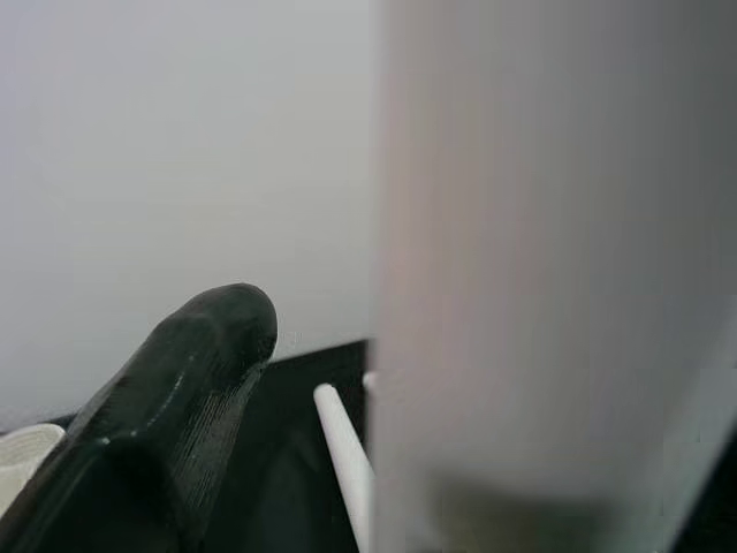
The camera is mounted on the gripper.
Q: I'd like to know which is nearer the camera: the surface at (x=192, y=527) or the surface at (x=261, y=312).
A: the surface at (x=192, y=527)
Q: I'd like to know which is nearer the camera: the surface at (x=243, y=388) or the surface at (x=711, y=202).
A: the surface at (x=243, y=388)
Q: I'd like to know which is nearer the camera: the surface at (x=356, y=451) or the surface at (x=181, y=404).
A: the surface at (x=181, y=404)
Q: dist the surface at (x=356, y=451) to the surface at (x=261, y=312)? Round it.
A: 42 cm
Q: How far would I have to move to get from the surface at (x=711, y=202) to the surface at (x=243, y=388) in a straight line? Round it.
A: 10 cm
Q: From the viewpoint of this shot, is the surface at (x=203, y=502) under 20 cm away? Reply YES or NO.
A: YES
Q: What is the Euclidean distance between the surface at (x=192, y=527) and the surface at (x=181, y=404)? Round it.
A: 2 cm
